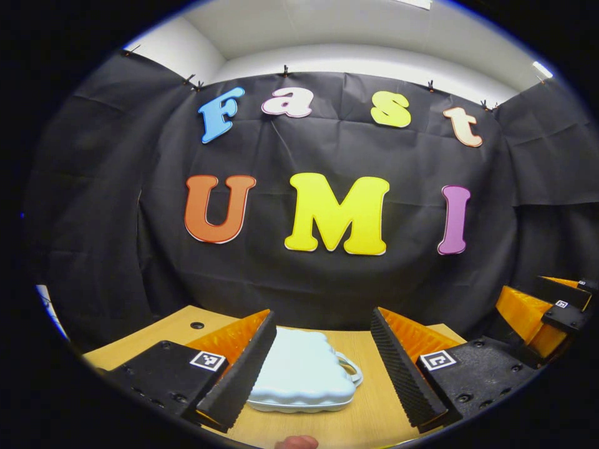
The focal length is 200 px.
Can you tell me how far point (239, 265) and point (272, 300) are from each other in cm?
18.4

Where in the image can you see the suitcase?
(301, 378)

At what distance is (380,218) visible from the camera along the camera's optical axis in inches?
24.43

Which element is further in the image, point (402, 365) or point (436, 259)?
point (436, 259)

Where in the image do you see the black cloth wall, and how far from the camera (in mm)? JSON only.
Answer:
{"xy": [330, 293], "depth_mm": 633}

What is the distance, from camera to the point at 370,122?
2.139 feet

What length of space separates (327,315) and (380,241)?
1.167ft

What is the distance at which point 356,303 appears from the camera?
0.62 metres

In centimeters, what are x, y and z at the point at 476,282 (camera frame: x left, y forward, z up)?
(-72.1, 55.1, -27.8)

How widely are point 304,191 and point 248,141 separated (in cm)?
33.9

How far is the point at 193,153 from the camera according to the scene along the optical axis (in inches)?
29.40

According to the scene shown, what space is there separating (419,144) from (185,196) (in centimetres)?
97.7

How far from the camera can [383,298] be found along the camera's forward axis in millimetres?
611

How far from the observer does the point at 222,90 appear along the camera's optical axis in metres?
0.75

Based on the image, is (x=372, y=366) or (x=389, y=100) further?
(x=389, y=100)

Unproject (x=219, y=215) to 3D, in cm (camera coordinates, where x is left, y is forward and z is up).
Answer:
(30.0, 71.0, 3.9)

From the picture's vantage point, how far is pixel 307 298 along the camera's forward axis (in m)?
0.65

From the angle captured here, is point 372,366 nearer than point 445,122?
Yes

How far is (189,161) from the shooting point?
74.6cm
